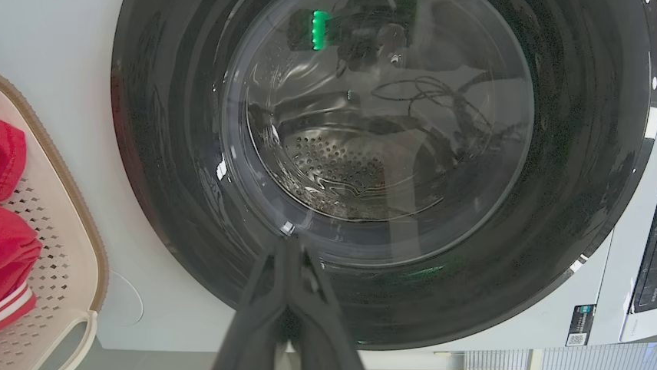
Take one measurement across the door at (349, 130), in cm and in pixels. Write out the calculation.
Physical size ≈ 44.2 cm
Edges: (115, 130), (656, 130)
Apparent size = 656 - 115 = 541 px
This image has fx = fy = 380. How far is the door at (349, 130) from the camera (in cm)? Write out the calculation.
Depth = focal length · physical size / apparent size = 380 · 44.2 / 541 = 31.0 cm
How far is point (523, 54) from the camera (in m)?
0.29
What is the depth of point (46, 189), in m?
0.39
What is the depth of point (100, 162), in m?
0.40
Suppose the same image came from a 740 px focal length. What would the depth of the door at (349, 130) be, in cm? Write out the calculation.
Depth = focal length · physical size / apparent size = 740 · 44.2 / 541 = 60.5 cm
